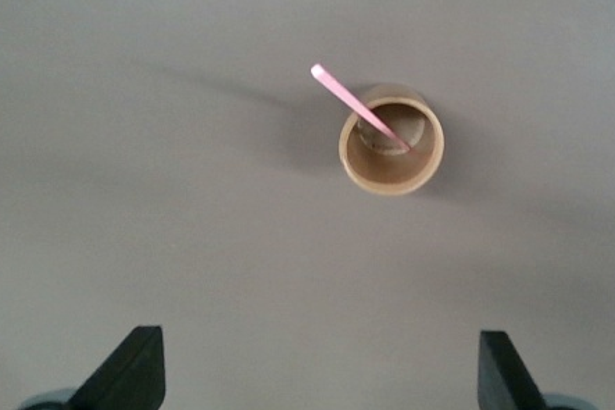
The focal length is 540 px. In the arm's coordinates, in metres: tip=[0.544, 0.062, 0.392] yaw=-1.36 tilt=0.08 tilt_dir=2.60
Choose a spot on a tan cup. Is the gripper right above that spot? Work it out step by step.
Tan cup: at (378, 164)
Going straight down, the gripper lands at: (365, 146)
Gap right in the picture ≈ 0.012 m
Gap up in the picture ≈ -0.014 m
Picture right, in the arm's axes = (cos(yaw), sin(yaw)) = (cos(-1.36), sin(-1.36)) = (0.209, -0.978)
Picture up, in the arm's axes = (-sin(yaw), cos(yaw)) = (0.978, 0.209)
Move = gap right × picture right + gap up × picture up = 0.012 × (0.209, -0.978) + (-0.014) × (0.978, 0.209) = (-0.011, -0.015) m
Goal = tip + move = (0.544, 0.062) + (-0.011, -0.015) = (0.533, 0.047) m
Length of the move = √((-0.011)² + (-0.015)²) = 0.019 m
Lined up (within 0.02 m)? 0.019 < 0.02, so yes
